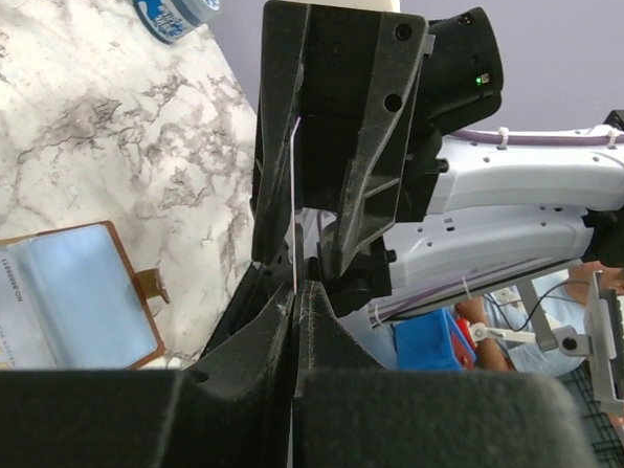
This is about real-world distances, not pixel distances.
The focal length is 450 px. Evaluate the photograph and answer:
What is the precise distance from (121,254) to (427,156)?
23.3 centimetres

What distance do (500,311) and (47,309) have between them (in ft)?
4.934

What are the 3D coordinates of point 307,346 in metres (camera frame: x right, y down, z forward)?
(-0.001, 0.022, 0.089)

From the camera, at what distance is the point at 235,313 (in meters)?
0.445

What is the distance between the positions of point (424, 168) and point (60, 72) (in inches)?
11.32

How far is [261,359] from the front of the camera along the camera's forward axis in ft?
0.270

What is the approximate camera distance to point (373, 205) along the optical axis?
0.229 m

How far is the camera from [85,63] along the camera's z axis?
380 mm

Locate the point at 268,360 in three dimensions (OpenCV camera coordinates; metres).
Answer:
(-0.008, 0.023, 0.082)

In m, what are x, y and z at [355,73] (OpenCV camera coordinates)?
(0.021, -0.077, 0.217)

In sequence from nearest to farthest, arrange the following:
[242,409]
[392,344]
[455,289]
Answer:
[242,409] → [455,289] → [392,344]

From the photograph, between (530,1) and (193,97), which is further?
(530,1)

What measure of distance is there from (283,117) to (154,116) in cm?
28.9

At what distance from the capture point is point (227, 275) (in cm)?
46.3

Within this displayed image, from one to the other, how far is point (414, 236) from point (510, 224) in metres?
0.091

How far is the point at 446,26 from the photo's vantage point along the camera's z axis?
279 mm

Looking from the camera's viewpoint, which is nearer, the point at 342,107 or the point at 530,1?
the point at 342,107

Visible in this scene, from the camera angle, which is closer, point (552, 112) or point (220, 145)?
point (220, 145)

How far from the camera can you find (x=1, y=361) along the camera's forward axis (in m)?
0.225

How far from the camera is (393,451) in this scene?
3.0 centimetres

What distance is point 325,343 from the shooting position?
91mm

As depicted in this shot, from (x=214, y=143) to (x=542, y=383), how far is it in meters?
0.534

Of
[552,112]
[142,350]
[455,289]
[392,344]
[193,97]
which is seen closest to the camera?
[142,350]
